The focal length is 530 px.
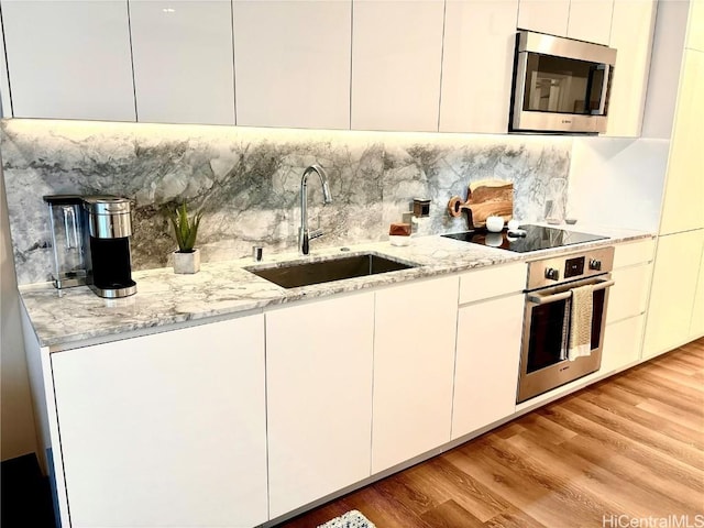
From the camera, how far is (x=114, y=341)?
4.95 feet

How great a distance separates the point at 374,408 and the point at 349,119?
3.85 ft

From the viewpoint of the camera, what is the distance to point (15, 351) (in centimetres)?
203

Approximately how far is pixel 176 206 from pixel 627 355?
2893 millimetres

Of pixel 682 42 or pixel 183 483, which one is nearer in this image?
pixel 183 483

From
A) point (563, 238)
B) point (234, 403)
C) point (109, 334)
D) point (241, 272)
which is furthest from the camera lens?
point (563, 238)

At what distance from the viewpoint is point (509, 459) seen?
2.53 m

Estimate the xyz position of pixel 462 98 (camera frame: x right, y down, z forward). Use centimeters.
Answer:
(51, -77, 246)

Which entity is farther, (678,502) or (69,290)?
(678,502)

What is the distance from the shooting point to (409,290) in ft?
7.04

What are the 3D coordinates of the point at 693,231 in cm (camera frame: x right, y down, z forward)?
(228, -22, 355)

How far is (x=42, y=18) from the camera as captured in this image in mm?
1507

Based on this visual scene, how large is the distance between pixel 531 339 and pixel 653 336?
4.51ft

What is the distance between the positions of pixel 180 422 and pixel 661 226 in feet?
9.91

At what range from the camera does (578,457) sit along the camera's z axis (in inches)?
101

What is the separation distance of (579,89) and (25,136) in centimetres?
261

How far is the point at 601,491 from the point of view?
2324 millimetres

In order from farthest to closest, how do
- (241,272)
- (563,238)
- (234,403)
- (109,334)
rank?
(563,238) → (241,272) → (234,403) → (109,334)

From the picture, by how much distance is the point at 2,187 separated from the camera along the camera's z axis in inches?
73.2

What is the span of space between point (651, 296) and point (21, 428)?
3.51 metres

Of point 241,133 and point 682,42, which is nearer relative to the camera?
point 241,133

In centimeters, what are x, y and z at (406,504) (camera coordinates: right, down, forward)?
(23, 100, 221)

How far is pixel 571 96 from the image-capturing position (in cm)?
283
